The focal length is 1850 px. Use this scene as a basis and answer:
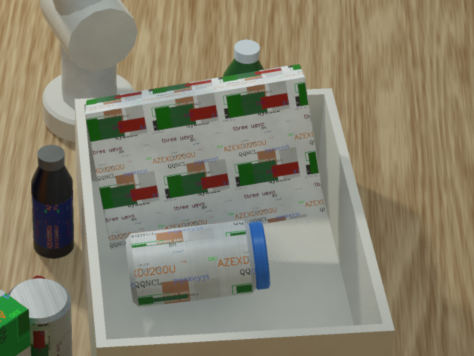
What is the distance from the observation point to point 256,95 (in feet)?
6.55

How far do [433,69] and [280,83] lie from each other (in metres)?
0.46

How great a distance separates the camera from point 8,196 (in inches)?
85.58

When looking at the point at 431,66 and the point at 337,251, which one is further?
the point at 431,66

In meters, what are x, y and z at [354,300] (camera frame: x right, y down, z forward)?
(0.128, 0.133, 2.019)

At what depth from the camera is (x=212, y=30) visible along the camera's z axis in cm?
244.4

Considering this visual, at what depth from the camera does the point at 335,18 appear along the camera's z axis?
8.124ft

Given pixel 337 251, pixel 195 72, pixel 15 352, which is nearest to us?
pixel 15 352

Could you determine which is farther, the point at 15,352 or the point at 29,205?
the point at 29,205

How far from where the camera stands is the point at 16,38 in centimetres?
241.2

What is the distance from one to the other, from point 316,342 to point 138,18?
0.74m

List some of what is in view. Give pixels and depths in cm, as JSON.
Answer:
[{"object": "bottle", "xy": [52, 204], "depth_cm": 204.2}]

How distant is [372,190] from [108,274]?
0.35m

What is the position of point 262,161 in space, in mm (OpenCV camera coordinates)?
(28, -18, 2020)

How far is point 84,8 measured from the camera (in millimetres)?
2144

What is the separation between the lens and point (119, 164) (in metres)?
2.01

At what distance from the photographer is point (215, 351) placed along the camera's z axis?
184.8cm

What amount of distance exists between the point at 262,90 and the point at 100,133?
0.596ft
